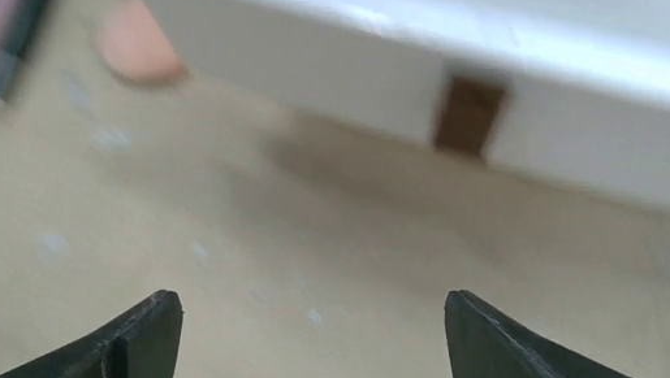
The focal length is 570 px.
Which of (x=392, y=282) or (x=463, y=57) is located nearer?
(x=463, y=57)

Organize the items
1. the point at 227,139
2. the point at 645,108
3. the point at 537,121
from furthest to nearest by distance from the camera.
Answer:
the point at 227,139 > the point at 537,121 > the point at 645,108

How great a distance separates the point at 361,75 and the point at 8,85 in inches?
9.36

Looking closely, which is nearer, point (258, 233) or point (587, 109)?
point (587, 109)

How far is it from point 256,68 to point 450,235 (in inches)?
5.38

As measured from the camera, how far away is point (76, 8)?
1.168 feet

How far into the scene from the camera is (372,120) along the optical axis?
234 mm

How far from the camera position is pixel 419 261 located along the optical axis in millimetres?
294

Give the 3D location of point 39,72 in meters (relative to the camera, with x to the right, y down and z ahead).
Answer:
(-0.178, -0.070, 0.342)

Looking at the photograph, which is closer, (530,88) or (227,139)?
(530,88)

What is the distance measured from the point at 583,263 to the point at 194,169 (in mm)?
214

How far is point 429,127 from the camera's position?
0.733 ft

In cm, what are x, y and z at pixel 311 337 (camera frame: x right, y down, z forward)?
(-1.2, 7.6, 28.3)

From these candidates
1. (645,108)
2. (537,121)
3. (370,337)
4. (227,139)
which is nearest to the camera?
(645,108)

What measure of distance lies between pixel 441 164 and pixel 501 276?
2.67 inches

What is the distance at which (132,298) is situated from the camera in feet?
0.963

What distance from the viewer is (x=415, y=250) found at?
11.67 inches

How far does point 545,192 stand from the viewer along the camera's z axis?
304 millimetres

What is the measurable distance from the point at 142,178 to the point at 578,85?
232 mm

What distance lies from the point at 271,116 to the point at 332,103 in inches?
3.88

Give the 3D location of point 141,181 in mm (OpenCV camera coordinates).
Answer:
(-109, -4, 316)

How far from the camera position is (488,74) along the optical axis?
181 mm

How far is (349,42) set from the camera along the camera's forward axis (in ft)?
0.618
